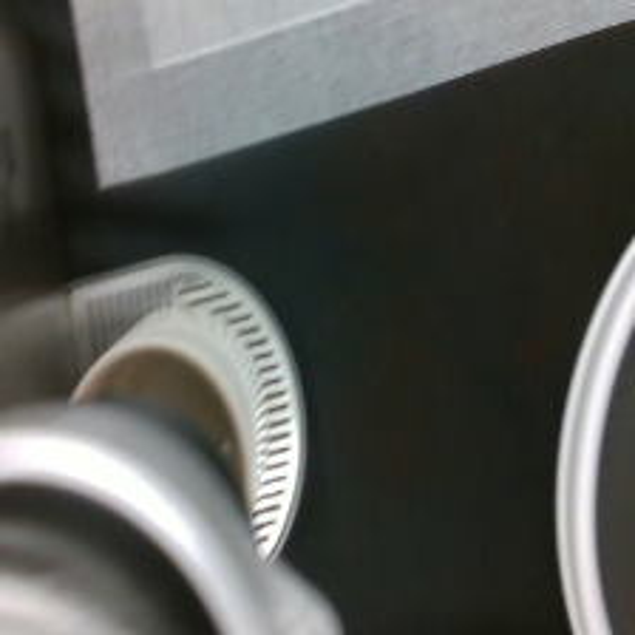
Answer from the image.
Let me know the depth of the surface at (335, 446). 45.0 cm
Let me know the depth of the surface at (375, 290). 44.5 cm
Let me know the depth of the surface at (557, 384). 45.6 cm
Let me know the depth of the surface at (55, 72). 42.4 cm
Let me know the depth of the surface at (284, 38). 43.2 cm
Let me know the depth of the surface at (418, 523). 45.7 cm
